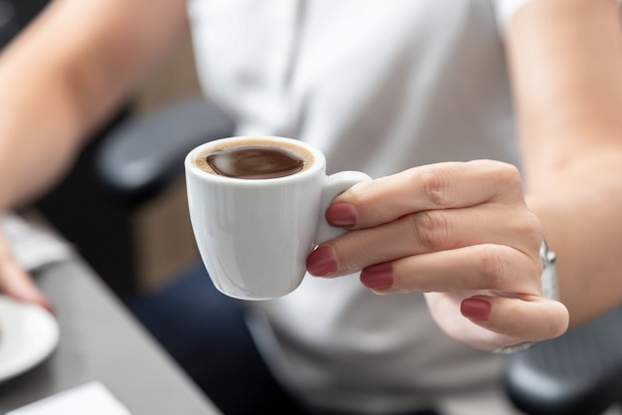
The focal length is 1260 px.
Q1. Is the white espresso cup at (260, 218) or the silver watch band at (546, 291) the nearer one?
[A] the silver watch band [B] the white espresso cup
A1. B

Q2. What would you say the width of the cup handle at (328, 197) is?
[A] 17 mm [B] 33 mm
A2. A

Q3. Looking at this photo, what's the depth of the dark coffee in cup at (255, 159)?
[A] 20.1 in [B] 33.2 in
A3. A

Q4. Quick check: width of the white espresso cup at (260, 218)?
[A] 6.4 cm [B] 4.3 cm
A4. A

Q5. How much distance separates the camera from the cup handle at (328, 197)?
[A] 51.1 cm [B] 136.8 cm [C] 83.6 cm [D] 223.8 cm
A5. A

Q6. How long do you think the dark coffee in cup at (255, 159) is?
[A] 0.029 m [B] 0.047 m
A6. B

